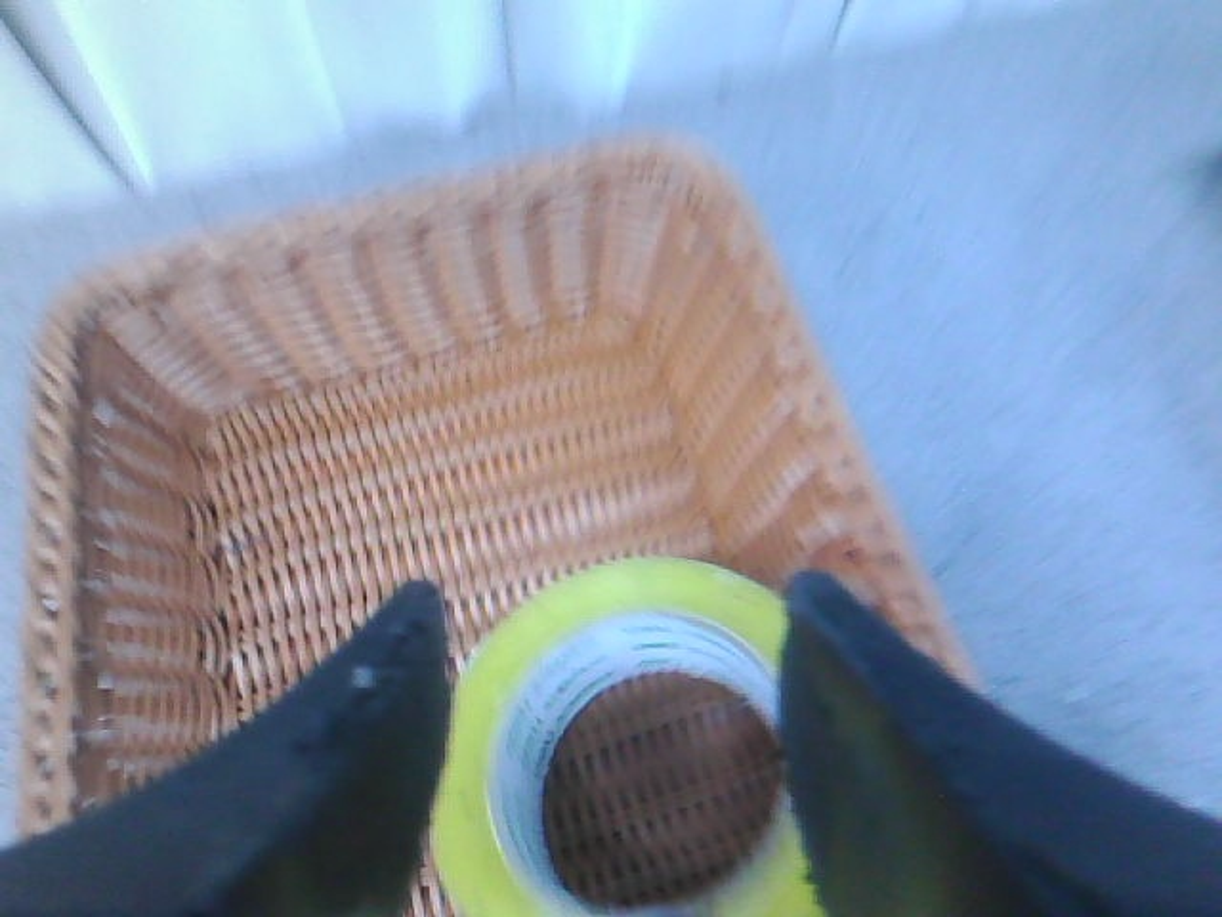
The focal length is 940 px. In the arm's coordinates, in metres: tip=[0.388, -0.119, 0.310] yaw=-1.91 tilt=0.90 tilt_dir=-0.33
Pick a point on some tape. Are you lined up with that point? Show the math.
Tape: at (623, 755)
Where the gripper would land if lowered straight down: (593, 859)
Gap right in the image ~ 0.008 m
Gap up in the image ~ 0.028 m
Image right, in the arm's axes = (cos(yaw), sin(yaw)) = (cos(-1.91), sin(-1.91)) = (-0.333, -0.943)
Image up, in the arm's axes = (-sin(yaw), cos(yaw)) = (0.943, -0.333)
Move = gap right * image right + gap up * image up = 0.008 * (-0.333, -0.943) + 0.028 * (0.943, -0.333) = (0.024, -0.017) m
New position = tip + move = (0.388, -0.119) + (0.024, -0.017) = (0.412, -0.136) m
Length of the move = sqrt(0.024**2 + (-0.017)**2) = 0.029 m
Lined up (within 0.02 m)? 0.029 >= 0.02, so no
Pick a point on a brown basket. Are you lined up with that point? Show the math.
Brown basket: at (459, 419)
Where the gripper would land if lowered straight down: (593, 859)
Gap right in the image ~ -0.054 m
Gap up in the image ~ 0.146 m
Image right, in the arm's axes = (cos(yaw), sin(yaw)) = (cos(-1.91), sin(-1.91)) = (-0.333, -0.943)
Image up, in the arm's axes = (-sin(yaw), cos(yaw)) = (0.943, -0.333)
Move = gap right * image right + gap up * image up = -0.054 * (-0.333, -0.943) + 0.146 * (0.943, -0.333) = (0.156, 0.002) m
New position = tip + move = (0.388, -0.119) + (0.156, 0.002) = (0.544, -0.117) m
Length of the move = sqrt(0.156**2 + 0.002**2) = 0.156 m
Lined up (within 0.02 m)? 0.156 >= 0.02, so no
